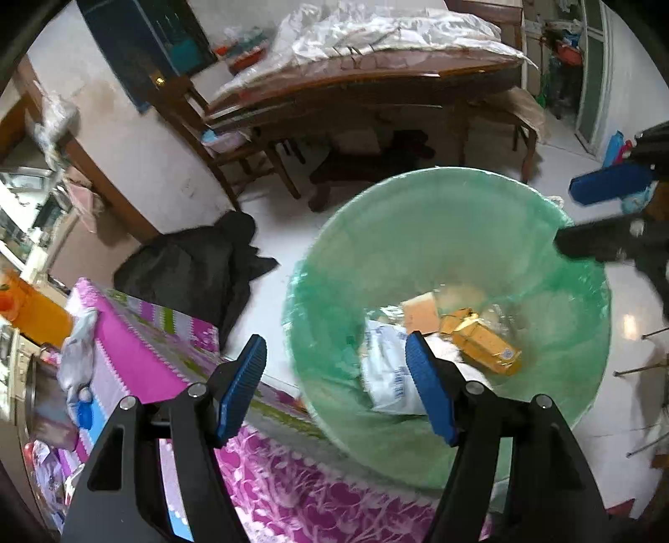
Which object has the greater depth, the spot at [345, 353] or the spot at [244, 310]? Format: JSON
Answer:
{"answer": "spot at [244, 310]"}
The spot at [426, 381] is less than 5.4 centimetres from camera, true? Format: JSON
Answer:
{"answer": false}
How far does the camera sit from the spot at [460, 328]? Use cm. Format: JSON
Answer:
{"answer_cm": 24.7}
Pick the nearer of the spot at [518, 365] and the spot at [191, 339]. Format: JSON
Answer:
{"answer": "spot at [518, 365]"}
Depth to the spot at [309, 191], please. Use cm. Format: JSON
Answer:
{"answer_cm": 141.4}
